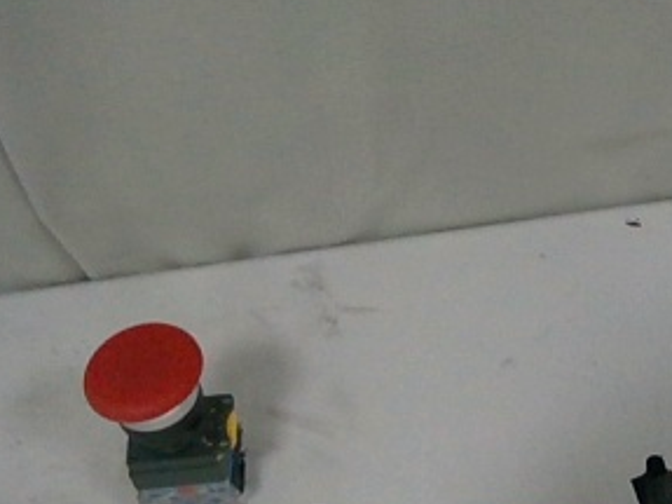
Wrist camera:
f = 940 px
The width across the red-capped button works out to 3.7 cm.
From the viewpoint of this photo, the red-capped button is 29.4 cm away.
